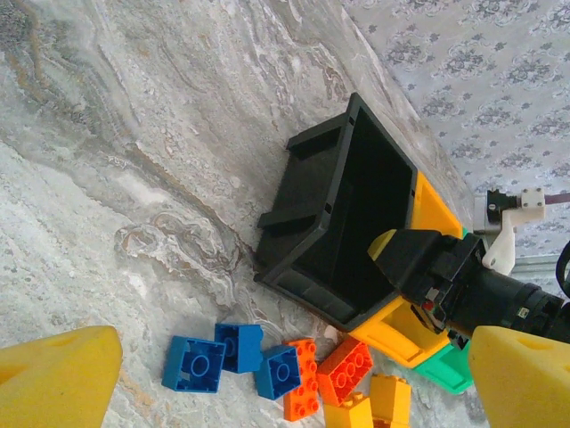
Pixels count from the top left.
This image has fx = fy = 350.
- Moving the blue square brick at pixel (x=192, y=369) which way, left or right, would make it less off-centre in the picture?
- Right.
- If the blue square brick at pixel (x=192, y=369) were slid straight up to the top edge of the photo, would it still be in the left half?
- Yes.
